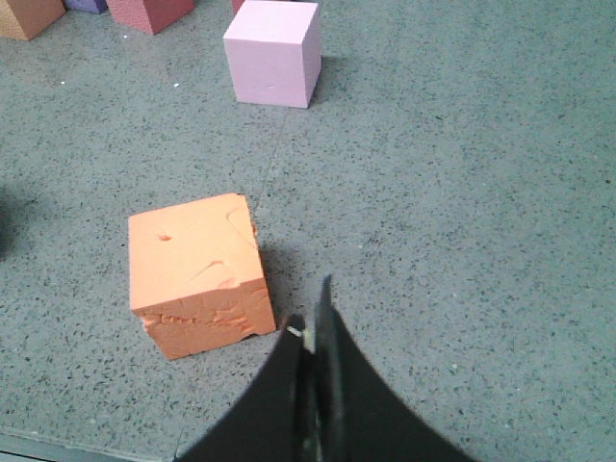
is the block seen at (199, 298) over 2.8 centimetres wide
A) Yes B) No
A) Yes

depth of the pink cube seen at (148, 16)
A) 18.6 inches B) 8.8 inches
A) 18.6 inches

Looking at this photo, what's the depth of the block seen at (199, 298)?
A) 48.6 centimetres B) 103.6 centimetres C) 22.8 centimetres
C) 22.8 centimetres

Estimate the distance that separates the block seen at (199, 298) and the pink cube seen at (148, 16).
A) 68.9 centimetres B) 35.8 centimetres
B) 35.8 centimetres

